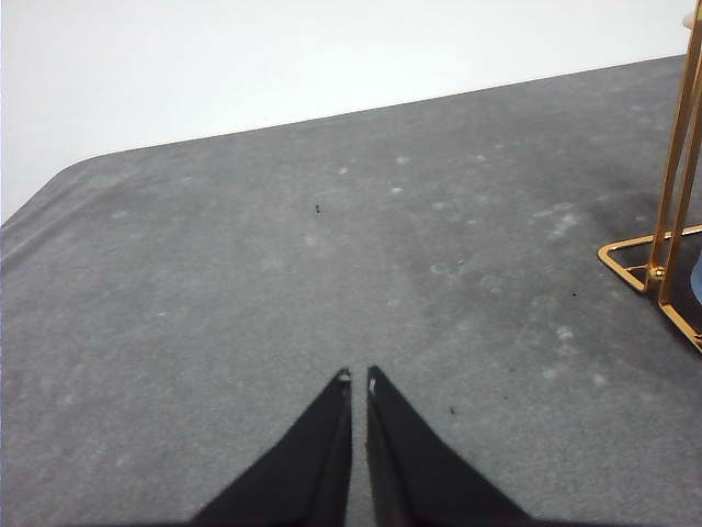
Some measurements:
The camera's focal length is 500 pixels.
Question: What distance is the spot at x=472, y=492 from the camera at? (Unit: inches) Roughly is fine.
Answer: Somewhere near 3 in.

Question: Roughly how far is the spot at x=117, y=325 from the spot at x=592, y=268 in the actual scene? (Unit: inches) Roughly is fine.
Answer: Just about 13 in.

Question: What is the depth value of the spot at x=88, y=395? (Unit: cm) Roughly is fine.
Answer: Looks like 31 cm.

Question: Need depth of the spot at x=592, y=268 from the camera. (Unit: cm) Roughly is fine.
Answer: Approximately 34 cm.

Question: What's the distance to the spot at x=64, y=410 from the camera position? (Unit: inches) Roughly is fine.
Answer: Its depth is about 12 in.

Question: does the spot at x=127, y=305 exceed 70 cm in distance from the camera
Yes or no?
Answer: No.

